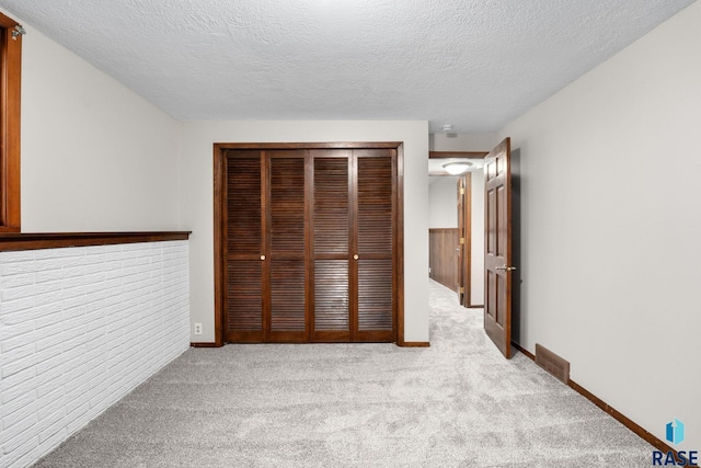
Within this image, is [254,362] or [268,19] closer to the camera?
[268,19]

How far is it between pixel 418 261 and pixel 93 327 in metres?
2.66

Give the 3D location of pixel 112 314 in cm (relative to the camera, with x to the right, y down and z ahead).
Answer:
(-164, 55, 236)

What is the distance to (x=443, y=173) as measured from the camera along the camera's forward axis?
553 cm

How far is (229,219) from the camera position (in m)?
3.51

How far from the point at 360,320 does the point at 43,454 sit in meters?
2.45

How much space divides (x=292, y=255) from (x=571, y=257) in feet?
8.02

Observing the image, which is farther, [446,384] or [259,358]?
[259,358]

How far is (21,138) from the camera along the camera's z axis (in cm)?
179

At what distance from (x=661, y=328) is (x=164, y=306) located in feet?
11.6

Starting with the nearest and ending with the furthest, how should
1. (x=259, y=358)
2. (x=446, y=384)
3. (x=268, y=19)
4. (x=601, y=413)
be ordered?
(x=268, y=19) → (x=601, y=413) → (x=446, y=384) → (x=259, y=358)

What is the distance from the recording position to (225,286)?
138 inches

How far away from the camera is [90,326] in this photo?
7.07ft

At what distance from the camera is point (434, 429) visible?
2031 mm

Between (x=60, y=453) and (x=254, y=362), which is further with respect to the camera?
(x=254, y=362)

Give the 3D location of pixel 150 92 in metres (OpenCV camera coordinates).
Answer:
(-1.59, -1.12, 2.72)

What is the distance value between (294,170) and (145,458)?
100 inches

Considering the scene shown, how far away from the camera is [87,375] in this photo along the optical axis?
6.97ft

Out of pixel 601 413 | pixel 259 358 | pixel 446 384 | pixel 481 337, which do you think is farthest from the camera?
pixel 481 337

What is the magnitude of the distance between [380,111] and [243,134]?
1387 mm

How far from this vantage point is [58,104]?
2020 mm

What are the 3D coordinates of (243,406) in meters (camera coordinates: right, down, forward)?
(-0.72, 1.16, 2.30)

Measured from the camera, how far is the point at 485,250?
3820 millimetres
